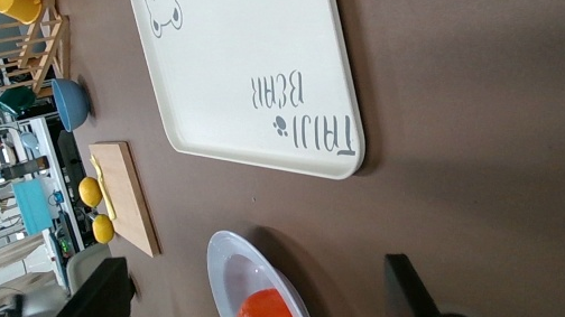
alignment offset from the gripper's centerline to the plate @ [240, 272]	left 4 centimeters, down 18 centimeters
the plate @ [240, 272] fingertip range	38 centimeters
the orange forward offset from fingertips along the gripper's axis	24 centimeters
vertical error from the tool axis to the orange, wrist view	down 18 centimeters
